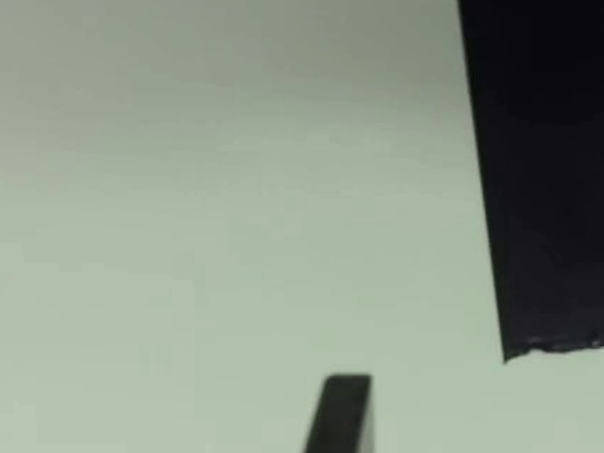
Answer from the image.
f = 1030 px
If I'm looking through this camera, how far away is the surface at (561, 410)?
22.8 centimetres
Is the surface at (283, 101) located more distant from the camera compared to the surface at (318, 445)?
yep
depth of the surface at (409, 230)
22.6 centimetres
Is the camera more than 40 centimetres away from the surface at (476, 148)?
nope
